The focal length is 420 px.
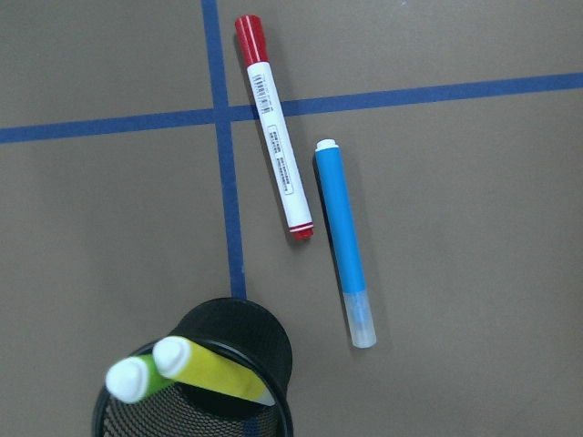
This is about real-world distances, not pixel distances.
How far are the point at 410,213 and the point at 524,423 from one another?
157mm

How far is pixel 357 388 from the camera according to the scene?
0.28 meters

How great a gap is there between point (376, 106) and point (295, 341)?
0.535 feet

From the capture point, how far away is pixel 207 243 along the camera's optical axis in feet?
0.91

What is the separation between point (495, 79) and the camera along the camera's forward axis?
271mm

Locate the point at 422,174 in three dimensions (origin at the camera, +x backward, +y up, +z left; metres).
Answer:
(-0.273, 0.028, -0.085)

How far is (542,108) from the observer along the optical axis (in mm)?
270

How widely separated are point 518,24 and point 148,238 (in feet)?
0.91

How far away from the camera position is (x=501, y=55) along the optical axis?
0.886 feet

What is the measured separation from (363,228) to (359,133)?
62 mm

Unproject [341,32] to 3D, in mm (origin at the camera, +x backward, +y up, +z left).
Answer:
(-272, 120, -32)

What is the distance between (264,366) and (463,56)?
0.23 m

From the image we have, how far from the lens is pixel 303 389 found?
27.7 cm

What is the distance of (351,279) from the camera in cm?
26.3

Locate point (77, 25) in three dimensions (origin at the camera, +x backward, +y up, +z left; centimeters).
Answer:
(-27.6, 12.7, 14.1)

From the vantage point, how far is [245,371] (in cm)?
20.1

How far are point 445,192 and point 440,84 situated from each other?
70 mm

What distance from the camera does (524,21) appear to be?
269mm
